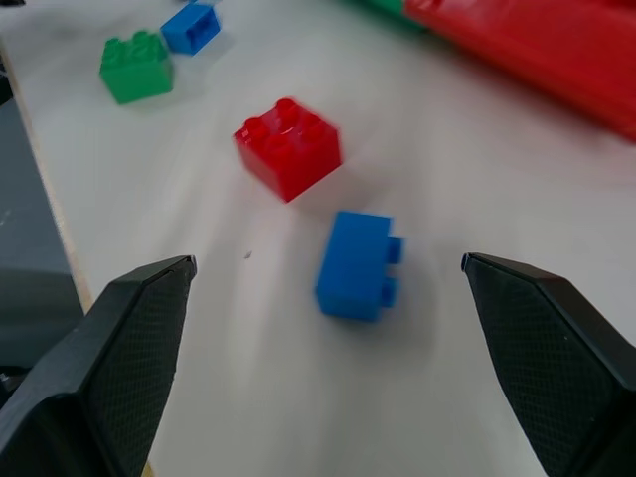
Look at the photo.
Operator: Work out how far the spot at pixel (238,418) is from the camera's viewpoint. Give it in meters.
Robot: That's 0.116 m.
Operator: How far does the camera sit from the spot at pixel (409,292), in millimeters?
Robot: That's 131 mm.
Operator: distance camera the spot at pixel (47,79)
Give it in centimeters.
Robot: The spot at pixel (47,79) sits about 26.0 cm away.
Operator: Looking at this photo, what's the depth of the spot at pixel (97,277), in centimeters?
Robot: Roughly 15.6 cm from the viewpoint.
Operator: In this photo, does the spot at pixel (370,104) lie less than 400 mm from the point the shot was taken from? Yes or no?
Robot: Yes
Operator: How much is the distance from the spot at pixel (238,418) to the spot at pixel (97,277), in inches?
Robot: I'd say 3.3 in.
